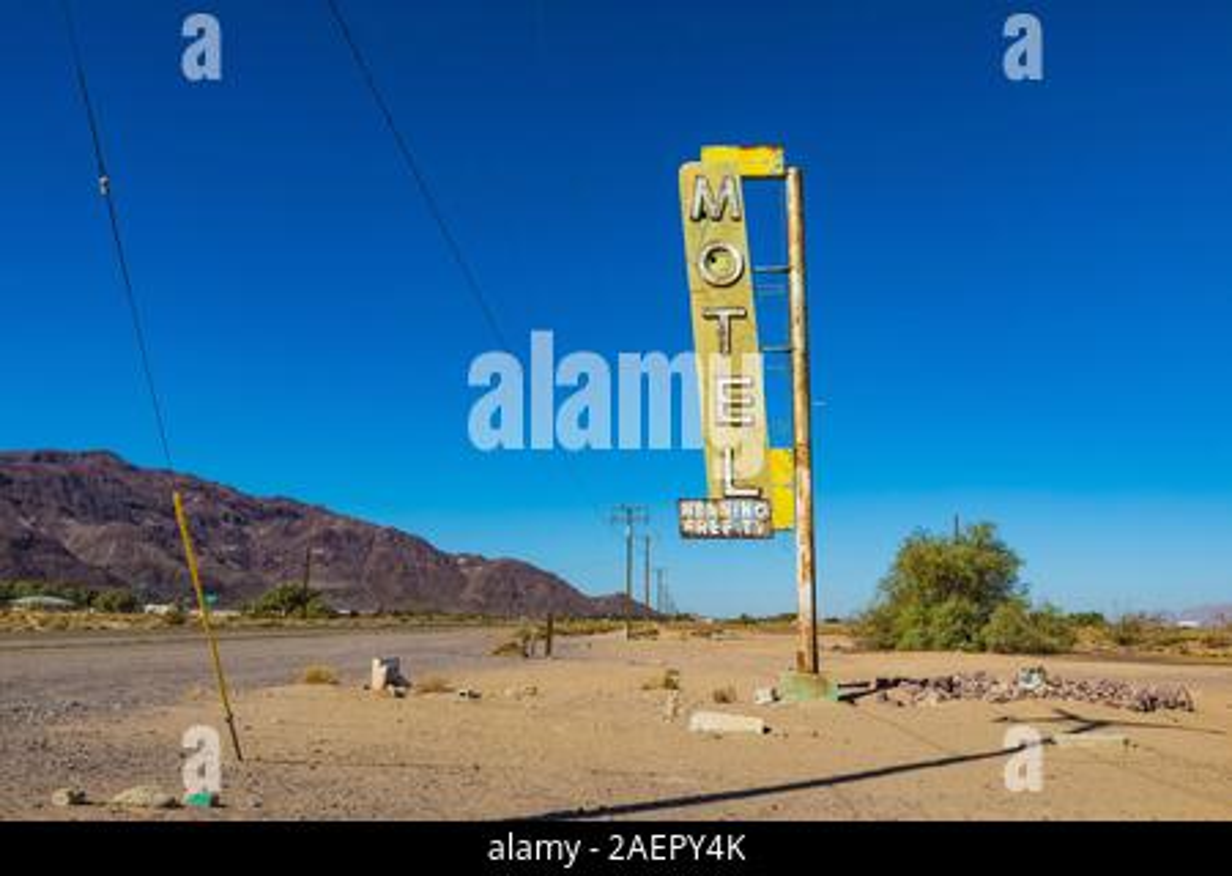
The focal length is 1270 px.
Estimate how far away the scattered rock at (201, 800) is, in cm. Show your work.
Edges: (182, 801), (220, 800)
Actual size ≈ 27.7 cm
Size in the image = sqrt((220 - 182)^2 + (801 - 800)^2) = 38 px
Distance from the camera = focal length * actual size / size in the image = 1270 * 27.7 / 38 = 925.8 cm
